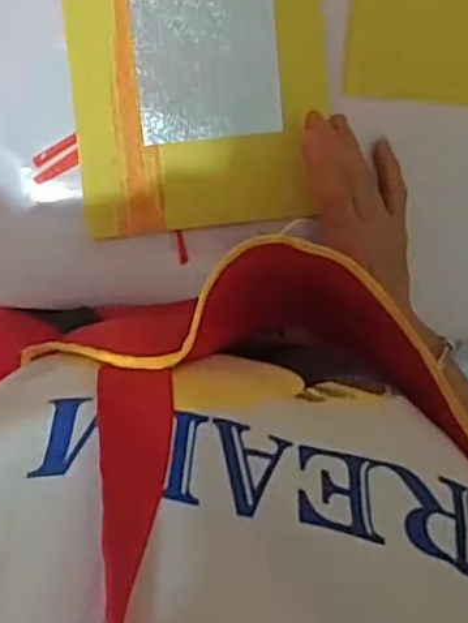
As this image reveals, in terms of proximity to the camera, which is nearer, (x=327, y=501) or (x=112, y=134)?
(x=327, y=501)

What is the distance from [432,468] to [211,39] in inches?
11.69

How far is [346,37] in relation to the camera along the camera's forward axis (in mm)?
450

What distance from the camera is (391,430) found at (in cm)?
26.3

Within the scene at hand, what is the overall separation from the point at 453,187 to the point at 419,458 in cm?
27.8

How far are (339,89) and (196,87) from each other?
9.1 cm

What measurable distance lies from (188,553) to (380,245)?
0.904 ft

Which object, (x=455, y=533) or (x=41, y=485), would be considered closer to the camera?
(x=41, y=485)

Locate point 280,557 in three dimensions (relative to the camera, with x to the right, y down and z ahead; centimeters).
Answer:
(1.2, 6.7, 22.2)

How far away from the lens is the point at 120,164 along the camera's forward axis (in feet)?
1.463

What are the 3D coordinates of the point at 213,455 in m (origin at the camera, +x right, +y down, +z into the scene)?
(-0.007, 0.043, 0.235)

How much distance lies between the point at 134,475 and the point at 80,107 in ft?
0.942

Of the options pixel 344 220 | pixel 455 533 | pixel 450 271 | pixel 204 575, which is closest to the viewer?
pixel 204 575

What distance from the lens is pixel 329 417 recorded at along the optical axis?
260 millimetres

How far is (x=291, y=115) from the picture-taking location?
453 mm

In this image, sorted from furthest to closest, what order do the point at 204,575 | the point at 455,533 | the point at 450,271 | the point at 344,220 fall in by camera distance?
the point at 450,271, the point at 344,220, the point at 455,533, the point at 204,575

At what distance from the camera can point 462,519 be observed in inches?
9.56

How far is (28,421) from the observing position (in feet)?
0.769

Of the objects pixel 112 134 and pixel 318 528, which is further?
pixel 112 134

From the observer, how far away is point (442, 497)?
245 millimetres

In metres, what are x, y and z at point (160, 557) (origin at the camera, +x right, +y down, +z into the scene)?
(-0.021, 0.066, 0.213)

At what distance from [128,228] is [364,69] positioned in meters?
0.180

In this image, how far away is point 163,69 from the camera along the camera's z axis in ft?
1.440
